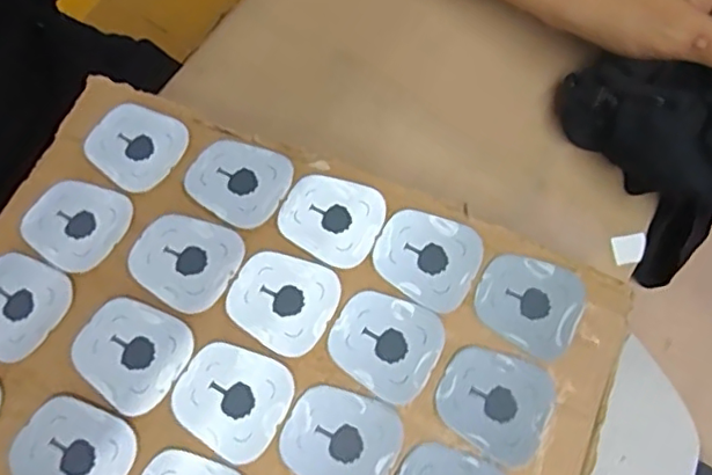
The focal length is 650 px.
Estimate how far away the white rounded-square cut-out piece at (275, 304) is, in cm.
23.6
